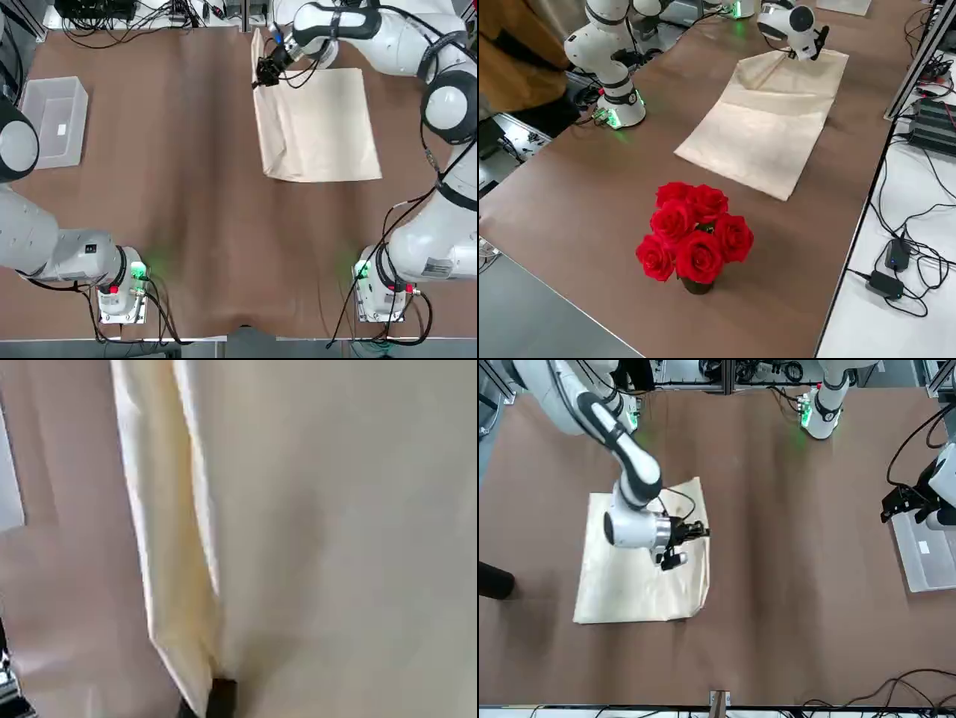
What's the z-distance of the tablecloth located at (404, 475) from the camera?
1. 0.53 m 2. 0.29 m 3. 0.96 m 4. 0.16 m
4
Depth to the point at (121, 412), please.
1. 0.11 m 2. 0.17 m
2
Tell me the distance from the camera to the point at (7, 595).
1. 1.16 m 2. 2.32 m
1
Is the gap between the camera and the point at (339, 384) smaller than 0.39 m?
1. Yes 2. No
1
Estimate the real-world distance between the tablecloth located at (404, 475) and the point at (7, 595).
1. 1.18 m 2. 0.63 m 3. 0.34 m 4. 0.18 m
1
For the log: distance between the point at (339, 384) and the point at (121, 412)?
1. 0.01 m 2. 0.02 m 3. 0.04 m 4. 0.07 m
4
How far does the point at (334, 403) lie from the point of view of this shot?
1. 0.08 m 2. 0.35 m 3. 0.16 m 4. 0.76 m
3
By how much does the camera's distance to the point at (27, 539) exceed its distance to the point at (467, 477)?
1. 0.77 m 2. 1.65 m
1
